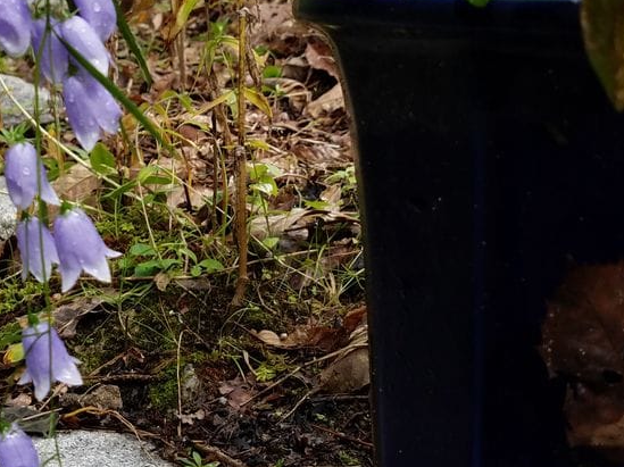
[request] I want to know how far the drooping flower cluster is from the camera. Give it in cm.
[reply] ~55.5 cm
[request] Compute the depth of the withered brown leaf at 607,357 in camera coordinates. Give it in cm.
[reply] ~53.6 cm
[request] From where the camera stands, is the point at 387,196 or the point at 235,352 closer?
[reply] The point at 387,196
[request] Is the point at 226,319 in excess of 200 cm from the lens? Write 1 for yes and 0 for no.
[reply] 0
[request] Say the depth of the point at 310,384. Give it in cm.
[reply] ~82.2 cm
